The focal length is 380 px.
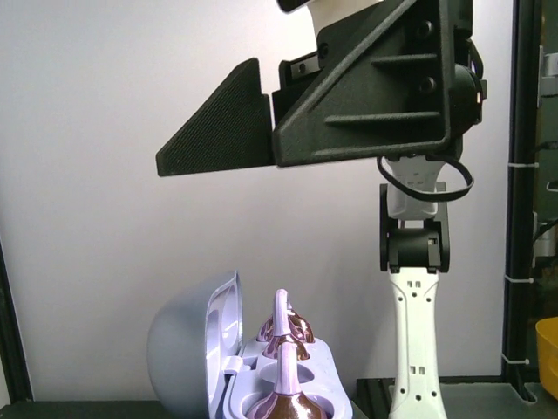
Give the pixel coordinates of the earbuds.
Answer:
[285,327]

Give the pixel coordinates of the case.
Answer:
(200, 349)

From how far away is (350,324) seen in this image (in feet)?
2.45

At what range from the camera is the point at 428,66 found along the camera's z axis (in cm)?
15.3

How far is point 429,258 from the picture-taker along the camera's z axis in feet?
1.61

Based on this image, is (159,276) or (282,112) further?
(159,276)

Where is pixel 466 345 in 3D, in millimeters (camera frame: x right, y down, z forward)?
(364, 263, 723)

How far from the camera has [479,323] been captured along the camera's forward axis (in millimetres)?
712

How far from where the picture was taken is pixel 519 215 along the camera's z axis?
0.64m

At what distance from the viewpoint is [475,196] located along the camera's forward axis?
2.206ft

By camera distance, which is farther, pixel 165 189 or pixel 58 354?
pixel 58 354

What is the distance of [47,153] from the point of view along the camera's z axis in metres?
0.74

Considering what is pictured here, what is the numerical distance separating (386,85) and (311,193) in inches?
22.05

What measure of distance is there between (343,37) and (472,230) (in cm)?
60.5

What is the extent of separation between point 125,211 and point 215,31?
0.38 meters

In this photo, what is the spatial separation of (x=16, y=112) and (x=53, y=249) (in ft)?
0.90

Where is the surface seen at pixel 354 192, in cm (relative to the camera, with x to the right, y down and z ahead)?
(14.0, -3.1, 70.2)

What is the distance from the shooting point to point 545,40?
23.62 inches
